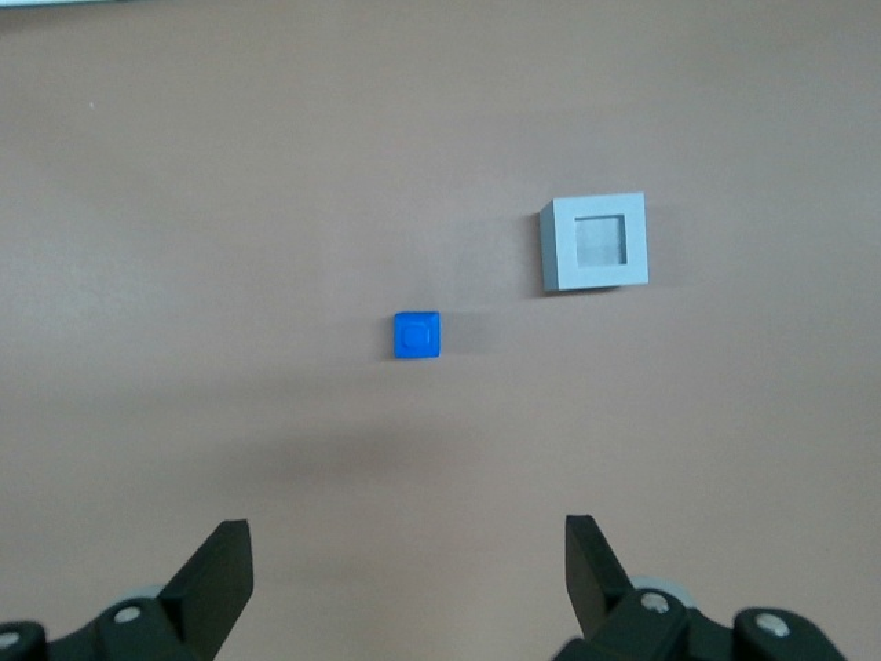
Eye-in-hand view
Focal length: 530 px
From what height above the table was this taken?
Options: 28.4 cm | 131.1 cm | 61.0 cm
61.0 cm
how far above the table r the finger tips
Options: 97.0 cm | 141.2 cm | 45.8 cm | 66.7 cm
45.8 cm
